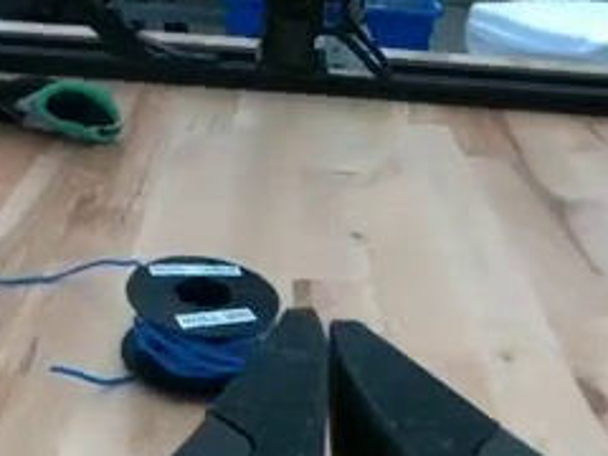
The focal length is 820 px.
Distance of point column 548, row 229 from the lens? 52.9 cm.
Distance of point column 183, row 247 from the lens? 46.5 cm.
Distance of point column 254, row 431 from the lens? 7.2 cm.
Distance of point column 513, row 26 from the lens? 175.9 cm.
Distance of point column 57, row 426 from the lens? 32.4 cm.
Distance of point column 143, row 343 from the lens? 35.0 cm.
